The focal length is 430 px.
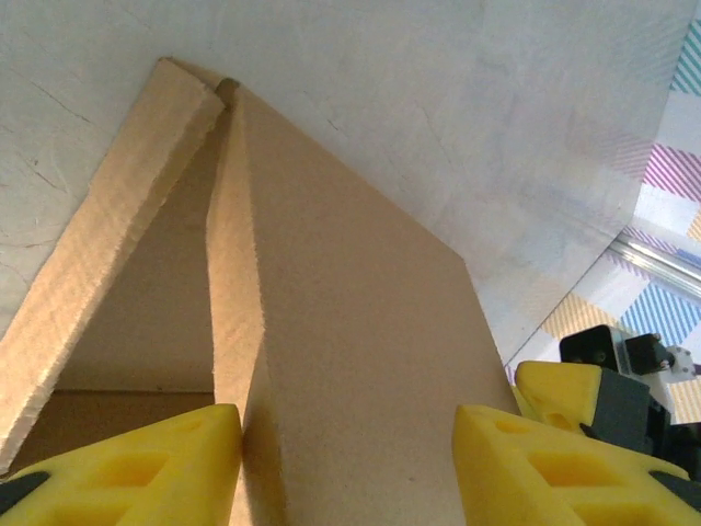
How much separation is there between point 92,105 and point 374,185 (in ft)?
0.473

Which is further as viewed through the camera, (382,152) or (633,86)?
(633,86)

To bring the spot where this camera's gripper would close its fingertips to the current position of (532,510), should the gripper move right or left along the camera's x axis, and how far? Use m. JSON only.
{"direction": "right", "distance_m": 0.024}

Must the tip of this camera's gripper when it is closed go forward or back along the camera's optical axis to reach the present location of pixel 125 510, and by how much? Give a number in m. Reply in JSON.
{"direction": "back", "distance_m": 0.036}

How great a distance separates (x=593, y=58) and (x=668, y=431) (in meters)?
0.267

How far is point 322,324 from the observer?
12.3cm

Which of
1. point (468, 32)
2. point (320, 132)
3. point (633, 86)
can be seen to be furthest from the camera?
point (633, 86)

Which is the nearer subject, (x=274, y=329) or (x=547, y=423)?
(x=274, y=329)

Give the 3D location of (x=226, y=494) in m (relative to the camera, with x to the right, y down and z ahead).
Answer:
(-0.023, 0.045, 0.083)

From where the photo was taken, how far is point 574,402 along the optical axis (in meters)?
0.204

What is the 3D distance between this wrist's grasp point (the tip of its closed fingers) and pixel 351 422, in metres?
0.022

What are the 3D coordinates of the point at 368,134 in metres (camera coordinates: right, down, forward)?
(0.012, -0.066, 0.217)

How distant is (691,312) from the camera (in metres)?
0.684

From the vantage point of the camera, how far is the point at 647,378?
0.266m

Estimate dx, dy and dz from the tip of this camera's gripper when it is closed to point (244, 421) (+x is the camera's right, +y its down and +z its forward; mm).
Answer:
(-24, 2, 9)

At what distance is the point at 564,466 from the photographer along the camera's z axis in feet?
0.233

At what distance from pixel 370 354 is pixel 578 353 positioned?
22.7 centimetres

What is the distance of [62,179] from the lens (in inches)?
5.48

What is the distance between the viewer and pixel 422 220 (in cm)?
29.4

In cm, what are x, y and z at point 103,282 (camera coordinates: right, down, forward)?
(-7.7, 0.6, 13.6)

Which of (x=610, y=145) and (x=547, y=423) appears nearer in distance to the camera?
(x=547, y=423)

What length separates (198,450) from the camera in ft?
0.229

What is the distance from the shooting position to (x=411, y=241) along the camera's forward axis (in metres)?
0.208

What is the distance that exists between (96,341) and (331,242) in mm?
112

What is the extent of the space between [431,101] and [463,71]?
0.027 meters

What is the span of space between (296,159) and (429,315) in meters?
0.088

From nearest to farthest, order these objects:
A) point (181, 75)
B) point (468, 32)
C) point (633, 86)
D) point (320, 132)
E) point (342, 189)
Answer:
point (181, 75) → point (342, 189) → point (320, 132) → point (468, 32) → point (633, 86)
